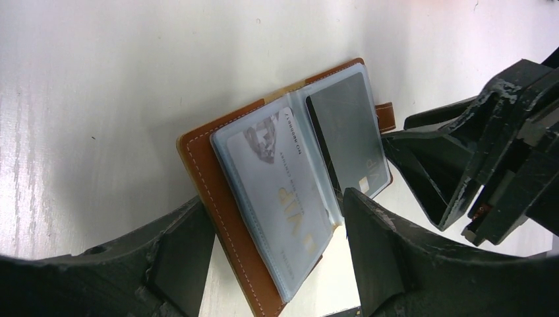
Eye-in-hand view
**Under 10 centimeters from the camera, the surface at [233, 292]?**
No

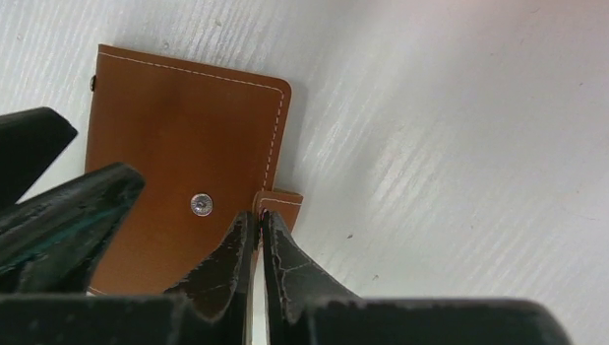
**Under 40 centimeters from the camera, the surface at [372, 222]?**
Yes

